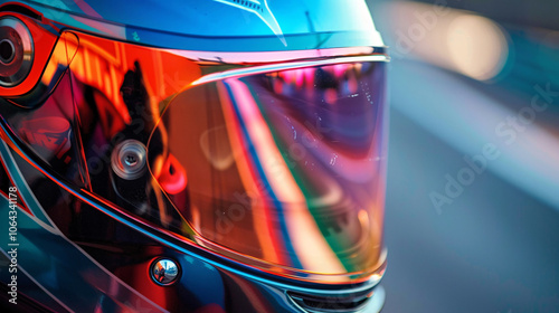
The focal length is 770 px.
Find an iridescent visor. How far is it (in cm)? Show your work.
Pixel: (282, 164)
Edge pixels: (154, 131), (382, 191)
Size in pixels = sqrt((382 - 154)^2 + (191 - 131)^2) = 236 px
Real size ≈ 12.6 cm
Distance from the camera = focal length * real size / size in pixels = 770 * 12.6 / 236 = 41.1 cm
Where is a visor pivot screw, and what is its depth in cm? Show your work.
Pixel: (129, 159)
Edge pixels: (125, 179), (132, 140)
Size in pixels = sqrt((132 - 125)^2 + (179 - 140)^2) = 40 px
Real size ≈ 2.1 cm
Distance from the camera = focal length * real size / size in pixels = 770 * 2.1 / 40 = 40.4 cm
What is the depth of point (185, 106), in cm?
39.3
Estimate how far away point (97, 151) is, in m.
0.399
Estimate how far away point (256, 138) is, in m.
0.403
